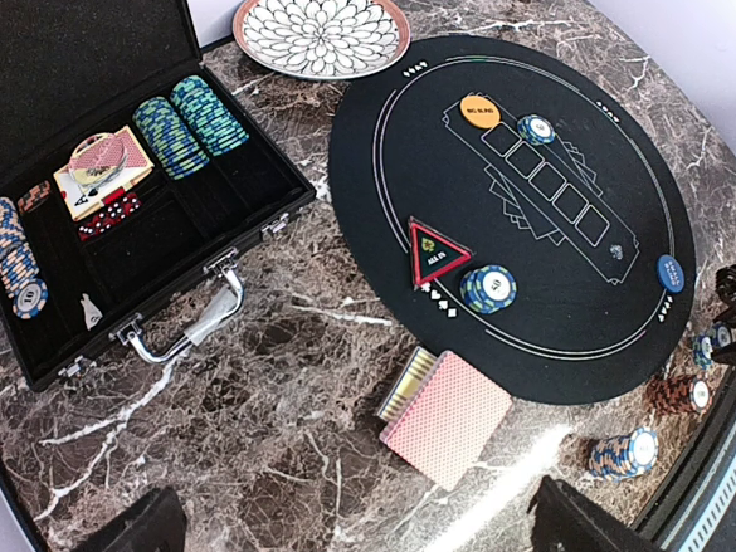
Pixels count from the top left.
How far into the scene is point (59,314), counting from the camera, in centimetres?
30.1 cm.
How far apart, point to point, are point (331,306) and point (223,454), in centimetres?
15.2 cm.
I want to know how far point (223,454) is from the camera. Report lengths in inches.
12.0 in.
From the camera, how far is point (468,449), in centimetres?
30.3 cm.
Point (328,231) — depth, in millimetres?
387 mm.
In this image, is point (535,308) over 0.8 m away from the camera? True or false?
False.
